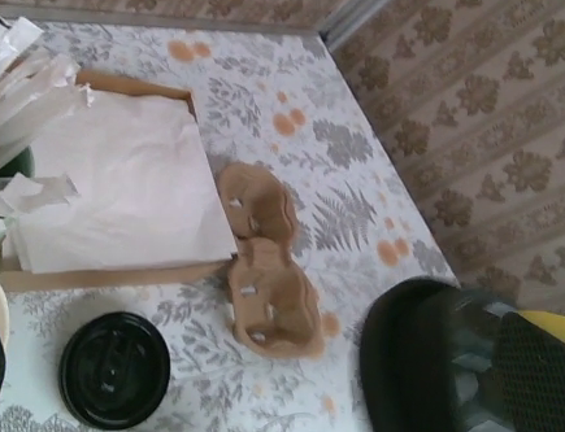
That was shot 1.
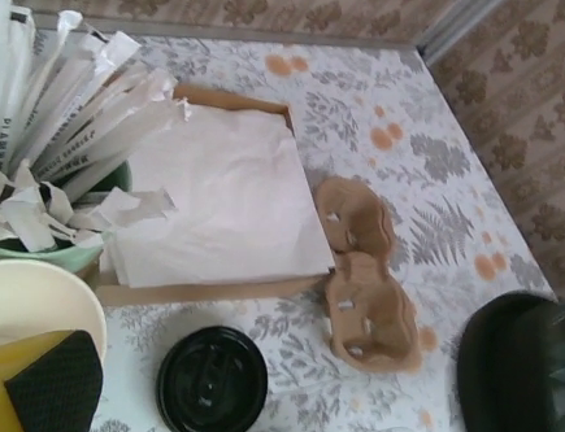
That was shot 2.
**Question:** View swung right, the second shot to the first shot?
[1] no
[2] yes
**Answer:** [2] yes

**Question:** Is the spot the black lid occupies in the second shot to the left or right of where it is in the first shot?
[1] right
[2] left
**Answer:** [1] right

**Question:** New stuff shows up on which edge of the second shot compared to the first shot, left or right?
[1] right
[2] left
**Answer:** [2] left

